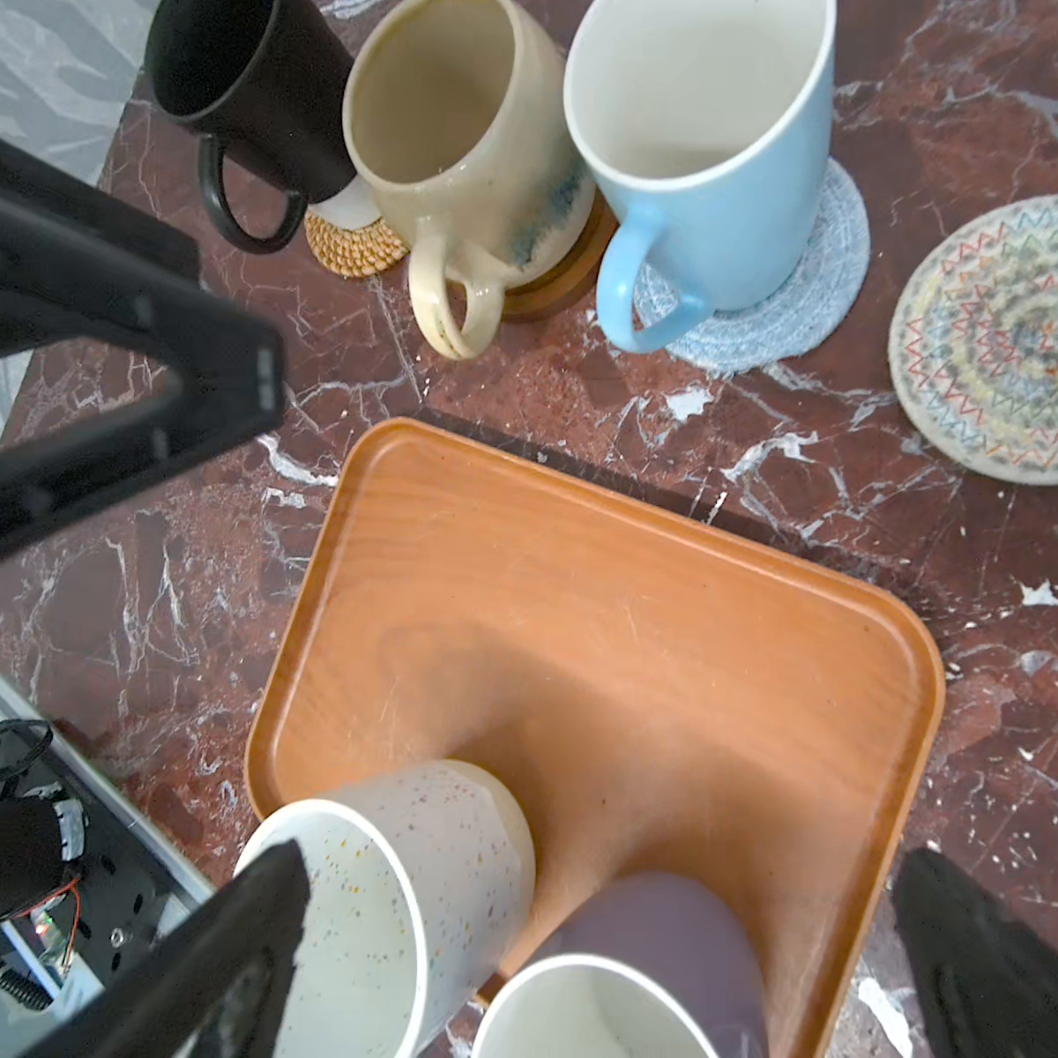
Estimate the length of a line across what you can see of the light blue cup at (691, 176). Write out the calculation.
Actual size: about 7.8 cm
Edge pixels: (595, 176), (823, 176)
Size in the image = 823 - 595 = 228 px
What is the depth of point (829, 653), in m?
0.243
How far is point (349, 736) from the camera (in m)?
0.324
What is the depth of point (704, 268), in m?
0.223
